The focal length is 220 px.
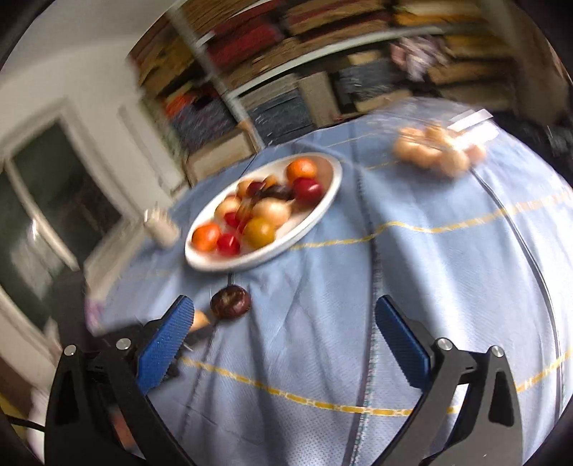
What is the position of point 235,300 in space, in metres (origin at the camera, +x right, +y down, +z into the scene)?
(-0.047, 0.063, 0.205)

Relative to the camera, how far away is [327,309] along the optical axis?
176mm

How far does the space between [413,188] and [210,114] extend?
5.175 ft

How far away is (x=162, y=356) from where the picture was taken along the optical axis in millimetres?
70

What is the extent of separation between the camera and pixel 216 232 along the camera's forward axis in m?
0.306

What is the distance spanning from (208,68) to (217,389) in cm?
158.5

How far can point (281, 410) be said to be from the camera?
123 millimetres

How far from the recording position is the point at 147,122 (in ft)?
4.288

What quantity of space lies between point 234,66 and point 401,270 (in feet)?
4.685

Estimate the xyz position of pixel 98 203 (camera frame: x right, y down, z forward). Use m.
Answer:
(-1.247, -0.222, 1.082)

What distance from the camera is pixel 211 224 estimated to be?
31.1cm

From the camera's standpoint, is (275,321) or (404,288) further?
(275,321)

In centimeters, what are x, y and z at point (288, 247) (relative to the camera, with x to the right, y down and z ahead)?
(0.5, 1.3, 23.4)

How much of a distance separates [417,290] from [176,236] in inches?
18.30

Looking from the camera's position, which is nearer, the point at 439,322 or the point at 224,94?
the point at 439,322

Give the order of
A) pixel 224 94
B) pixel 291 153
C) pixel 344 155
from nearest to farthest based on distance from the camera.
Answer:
pixel 344 155 → pixel 291 153 → pixel 224 94

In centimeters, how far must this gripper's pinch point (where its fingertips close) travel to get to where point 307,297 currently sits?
7.3

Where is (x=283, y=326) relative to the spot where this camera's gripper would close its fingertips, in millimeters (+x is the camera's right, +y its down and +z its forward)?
(-2, 43, 54)

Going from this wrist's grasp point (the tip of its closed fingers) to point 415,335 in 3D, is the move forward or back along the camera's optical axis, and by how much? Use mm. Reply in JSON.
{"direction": "back", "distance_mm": 61}

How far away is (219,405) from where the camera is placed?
143mm

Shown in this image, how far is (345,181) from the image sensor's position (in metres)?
0.293

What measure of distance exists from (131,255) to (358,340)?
4.616ft

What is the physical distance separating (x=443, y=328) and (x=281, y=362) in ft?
0.410

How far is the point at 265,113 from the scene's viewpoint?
126.5cm

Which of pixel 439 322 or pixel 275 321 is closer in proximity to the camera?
pixel 439 322

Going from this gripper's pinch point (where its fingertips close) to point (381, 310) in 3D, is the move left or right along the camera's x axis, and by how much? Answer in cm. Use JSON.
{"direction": "right", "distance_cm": 4.8}

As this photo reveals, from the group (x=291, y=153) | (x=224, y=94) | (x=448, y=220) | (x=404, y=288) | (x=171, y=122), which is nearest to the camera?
(x=404, y=288)
